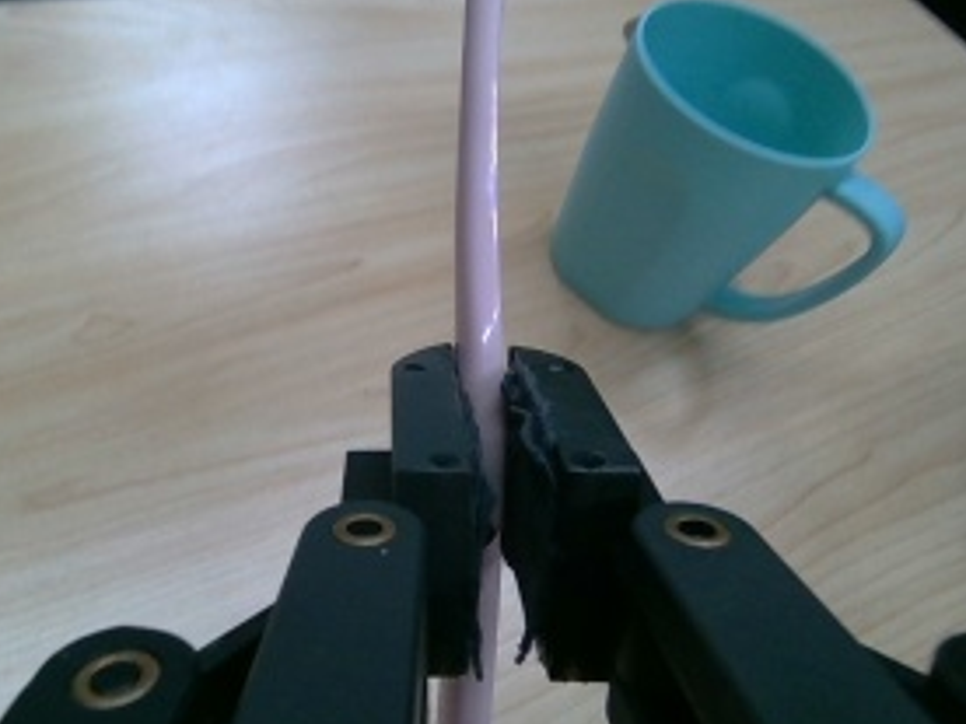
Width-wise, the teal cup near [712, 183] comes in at 4 inches.
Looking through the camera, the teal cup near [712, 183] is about 10 inches away.
